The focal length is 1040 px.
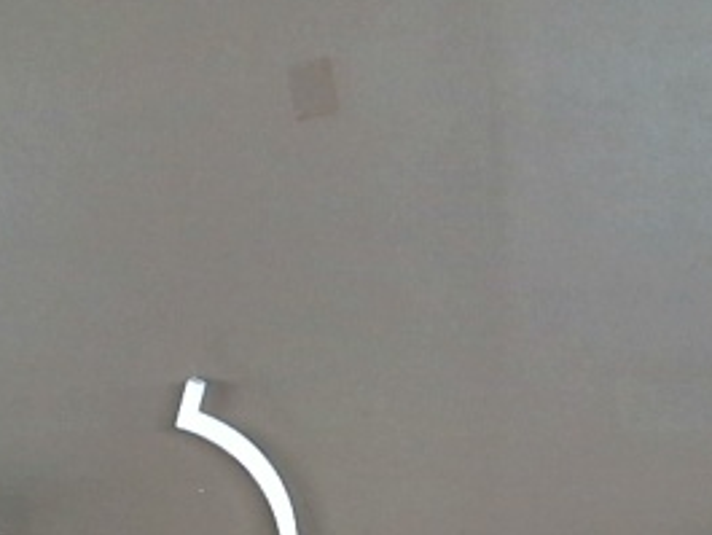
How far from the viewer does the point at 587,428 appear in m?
0.568

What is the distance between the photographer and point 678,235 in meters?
0.569

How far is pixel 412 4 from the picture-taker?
56.5 centimetres

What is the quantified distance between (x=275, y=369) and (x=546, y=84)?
20.7 cm

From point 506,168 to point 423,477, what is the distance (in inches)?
6.76

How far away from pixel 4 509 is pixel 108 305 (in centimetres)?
12.9

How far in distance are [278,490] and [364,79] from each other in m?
0.222

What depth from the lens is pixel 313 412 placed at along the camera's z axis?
565 millimetres

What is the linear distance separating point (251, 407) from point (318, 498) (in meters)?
0.063

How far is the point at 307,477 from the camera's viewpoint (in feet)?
1.854

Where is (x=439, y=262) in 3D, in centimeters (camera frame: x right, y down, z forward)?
(4.4, -0.1, 56.6)

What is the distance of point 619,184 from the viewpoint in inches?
22.36

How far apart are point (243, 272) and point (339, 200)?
64 mm

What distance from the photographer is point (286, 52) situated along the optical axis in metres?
0.563

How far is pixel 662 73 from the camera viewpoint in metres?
0.568

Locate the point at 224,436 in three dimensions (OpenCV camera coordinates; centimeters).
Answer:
(-7.1, 9.1, 55.1)

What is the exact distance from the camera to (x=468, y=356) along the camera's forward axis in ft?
1.859

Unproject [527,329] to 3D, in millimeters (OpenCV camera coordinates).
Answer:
(93, 35, 568)
